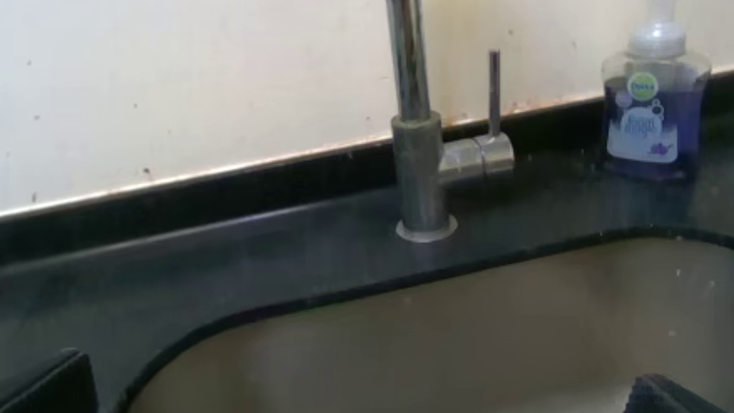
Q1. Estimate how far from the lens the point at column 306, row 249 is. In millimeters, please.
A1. about 335mm

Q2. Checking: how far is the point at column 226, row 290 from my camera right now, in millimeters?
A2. about 314mm

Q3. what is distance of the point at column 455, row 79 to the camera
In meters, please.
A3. about 0.365m

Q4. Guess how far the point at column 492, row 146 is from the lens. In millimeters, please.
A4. about 320mm

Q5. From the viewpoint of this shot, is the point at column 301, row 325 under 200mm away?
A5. nope

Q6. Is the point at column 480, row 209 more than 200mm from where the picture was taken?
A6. yep

